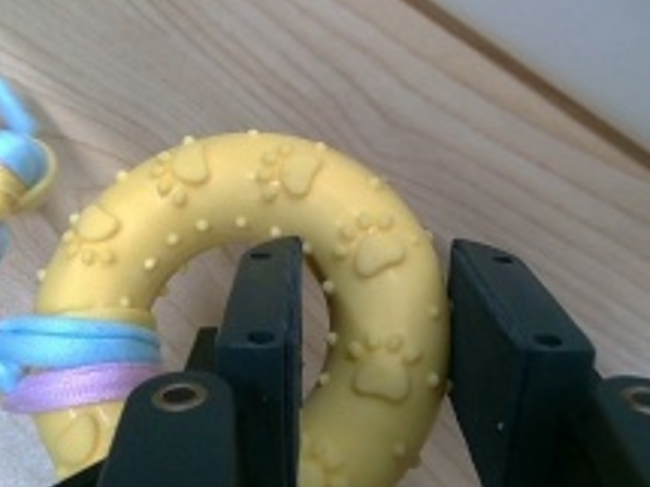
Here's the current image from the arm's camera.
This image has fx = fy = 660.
At what distance from the camera does the point at (191, 461) appear?
(a) 36 mm (b) 176 mm (c) 103 mm (d) 61 mm
d
At what distance from the camera does the point at (312, 228) appear?
(a) 101 mm (b) 54 mm
a
At what distance from the camera does the point at (55, 421) appear?
(a) 94 mm (b) 170 mm
a
At what distance from the camera does the point at (201, 452) appear?
(a) 293 mm (b) 175 mm (c) 104 mm (d) 62 mm
d
At what distance from the camera does the point at (597, 424) appear?
(a) 374 mm (b) 213 mm (c) 69 mm (d) 121 mm
c
At what distance from the camera does the point at (367, 367) appear?
(a) 94 mm (b) 442 mm (c) 264 mm (d) 157 mm
a
